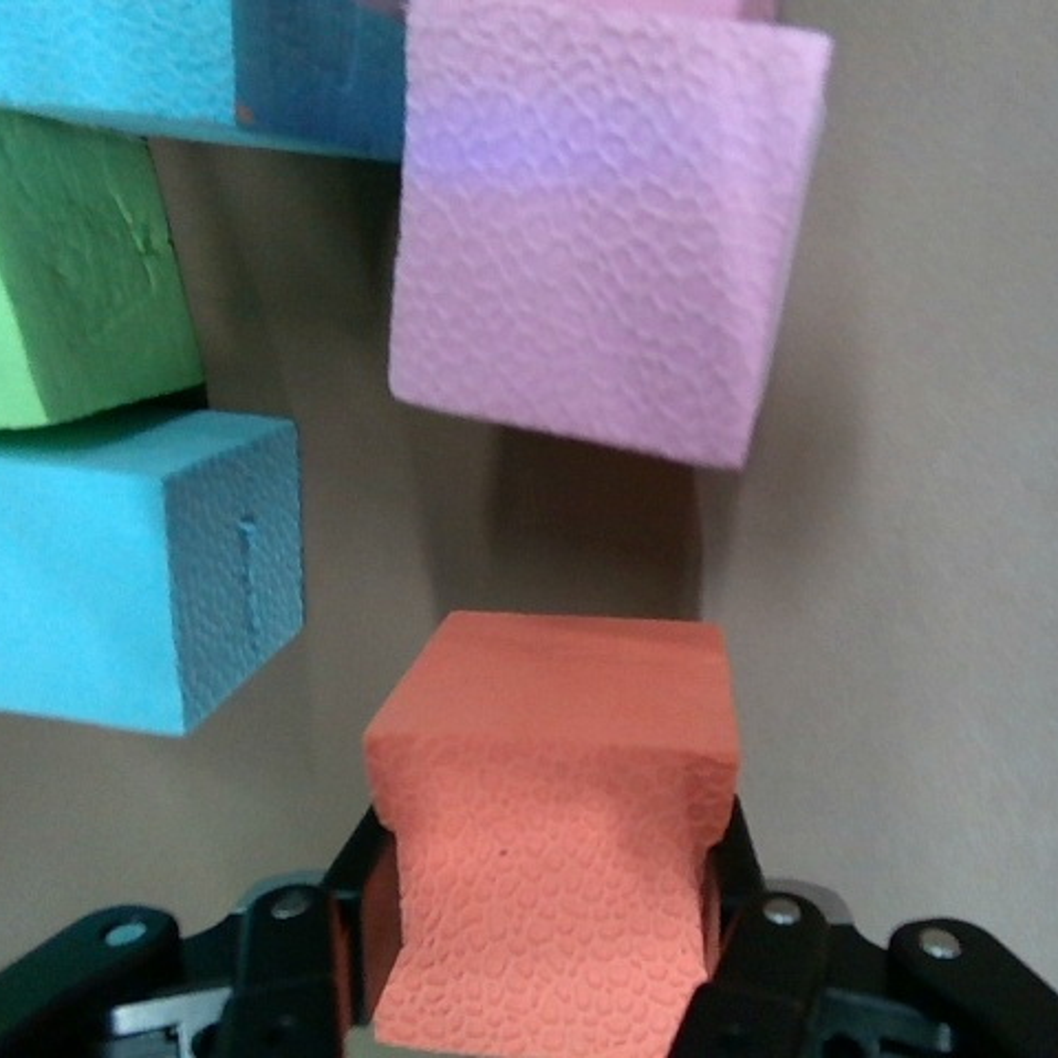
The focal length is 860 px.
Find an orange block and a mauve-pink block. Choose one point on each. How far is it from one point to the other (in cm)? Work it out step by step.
Orange block: pixel (554, 754), depth: about 12.9 cm
Mauve-pink block: pixel (609, 164), depth: about 12.1 cm
Gap in the image plane: about 8.6 cm
Depth gap = 12.9 - 12.1 = 0.8 cm
Distance = sqrt(gap in the image plane^2 + depth gap^2) = sqrt(8.6^2 + 0.8^2) = 8.6 cm
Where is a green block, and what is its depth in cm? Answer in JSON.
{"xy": [45, 314], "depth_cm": 16.4}
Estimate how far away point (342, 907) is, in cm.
12.0
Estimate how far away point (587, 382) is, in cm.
13.2
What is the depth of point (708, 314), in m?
0.124
